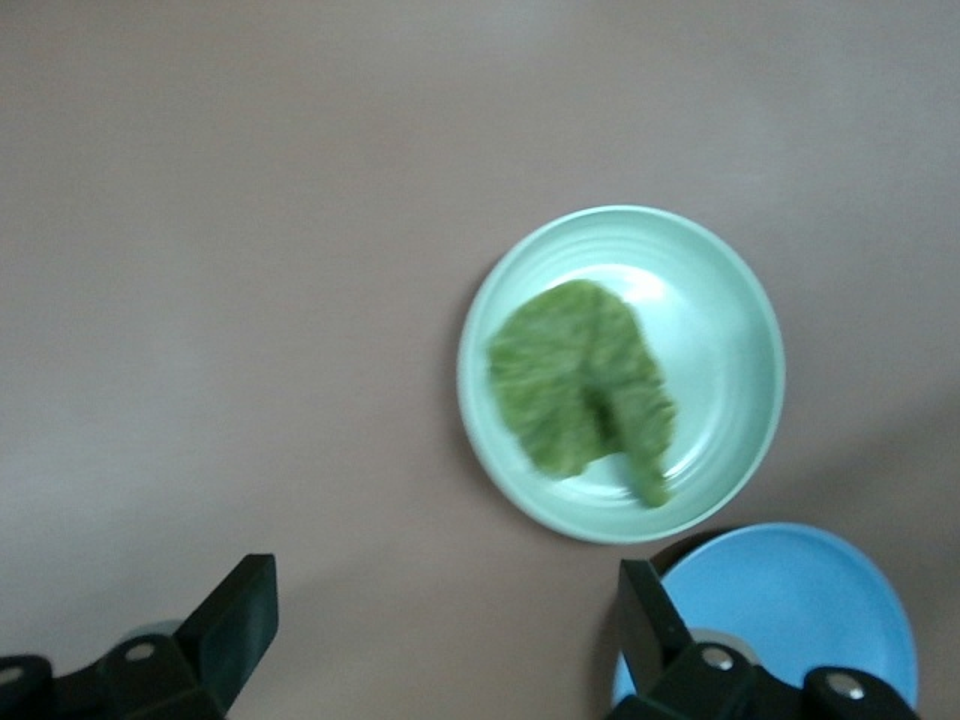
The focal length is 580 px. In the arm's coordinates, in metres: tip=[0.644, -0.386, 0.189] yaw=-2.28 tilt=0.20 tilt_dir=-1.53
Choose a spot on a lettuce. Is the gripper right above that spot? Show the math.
Lettuce: pixel (582, 380)
Where the gripper would land: (424, 487)
Offset right in the picture ≈ 0.093 m
Offset up in the picture ≈ 0.061 m
Picture right, in the arm's axes = (cos(yaw), sin(yaw)) = (cos(-2.28), sin(-2.28)) = (-0.651, -0.759)
Picture up, in the arm's axes = (-sin(yaw), cos(yaw)) = (0.759, -0.651)
Move = offset right × picture right + offset up × picture up = 0.093 × (-0.651, -0.759) + 0.061 × (0.759, -0.651) = (-0.014, -0.110) m
New position = tip + move = (0.644, -0.386) + (-0.014, -0.110) = (0.630, -0.496) m
Distance to move = √((-0.014)² + (-0.110)²) = 0.111 m
Lined up (within 0.02 m)? 0.111 ≥ 0.02, so no
